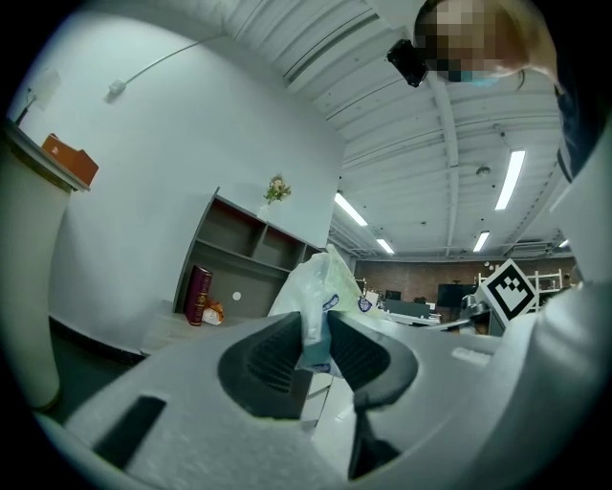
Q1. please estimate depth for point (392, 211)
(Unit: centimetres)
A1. Around 297.7 centimetres.

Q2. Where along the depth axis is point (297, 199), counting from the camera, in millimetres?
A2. Roughly 1129 millimetres.

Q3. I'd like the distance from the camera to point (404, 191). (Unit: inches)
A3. 91.7 inches from the camera.

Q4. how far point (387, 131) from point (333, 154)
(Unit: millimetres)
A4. About 825 millimetres apart.

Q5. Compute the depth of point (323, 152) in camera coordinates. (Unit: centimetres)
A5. It's about 140.5 centimetres away.

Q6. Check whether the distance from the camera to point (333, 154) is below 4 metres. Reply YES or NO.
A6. YES.

